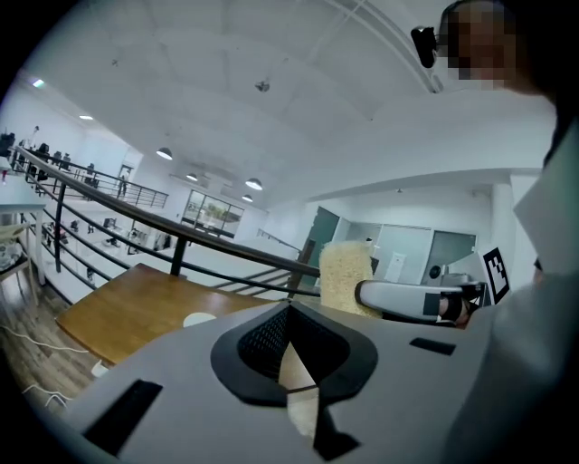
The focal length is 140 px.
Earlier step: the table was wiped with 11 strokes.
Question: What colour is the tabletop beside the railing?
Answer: The tabletop is brown.

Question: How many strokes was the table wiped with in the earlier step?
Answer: The table was wiped with 11 strokes.

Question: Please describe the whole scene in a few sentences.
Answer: A wide-angle view from a gripper shows an upper floor of a bright, white-walled room, with a wooden table beside a dark railing. A pale yellow, spongy-looking block stands near a second gripper on the right, and part of a person with a blurred face is at the upper right. Beyond the railing there are desks, windows and ceiling lamps.

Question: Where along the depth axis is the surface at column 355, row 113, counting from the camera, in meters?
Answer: 1.90 m

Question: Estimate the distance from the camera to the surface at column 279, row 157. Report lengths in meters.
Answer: 4.02 m

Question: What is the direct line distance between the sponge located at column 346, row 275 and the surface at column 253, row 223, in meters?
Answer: 6.60 m

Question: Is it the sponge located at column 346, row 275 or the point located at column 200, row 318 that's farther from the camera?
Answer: The point located at column 200, row 318

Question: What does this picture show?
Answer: It shows a gripper's view of a wooden table by a railing in a large white room, with a pale yellow spongy block near another gripper.

